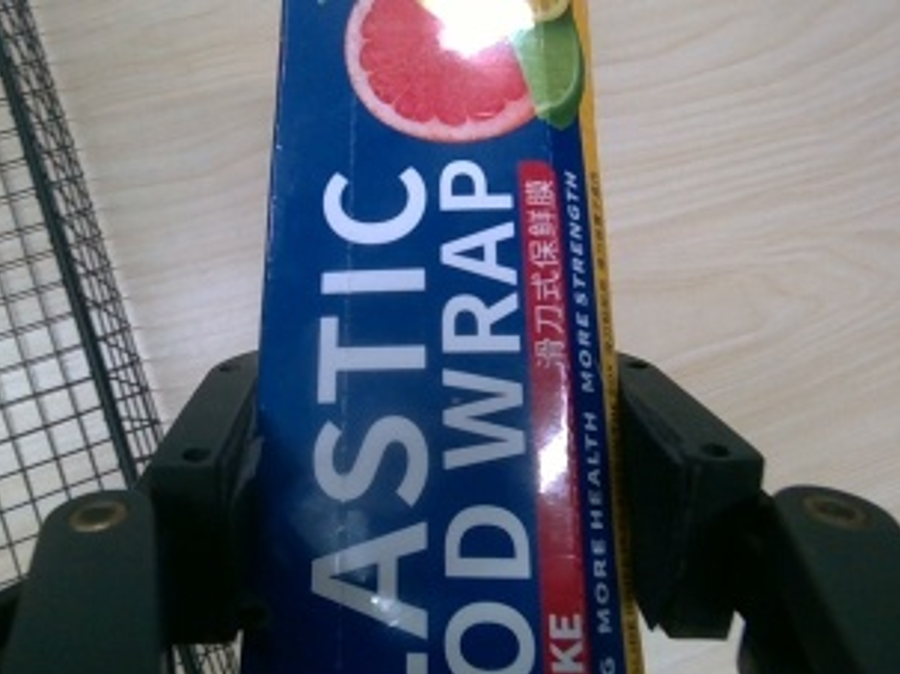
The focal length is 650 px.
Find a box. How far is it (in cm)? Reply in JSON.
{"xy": [438, 556], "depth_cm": 7.9}
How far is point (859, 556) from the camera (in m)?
0.060
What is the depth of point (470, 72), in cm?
9.7
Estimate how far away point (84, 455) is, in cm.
25.0
